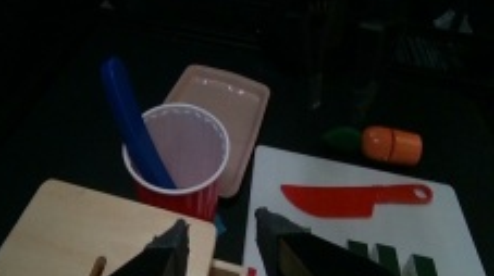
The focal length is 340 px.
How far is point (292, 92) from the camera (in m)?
0.559
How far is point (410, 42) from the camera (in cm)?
68.5
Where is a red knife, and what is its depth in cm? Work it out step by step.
Position in the image: (316, 201)
Endpoints: (290, 201), (432, 199)
Size in pixels = sqrt((432 - 290)^2 + (201 - 199)^2) = 142 px
Actual size ≈ 18.3 cm
Distance from the camera = focal length * actual size / size in pixels = 340 * 18.3 / 142 = 43.8 cm
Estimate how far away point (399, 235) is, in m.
0.391
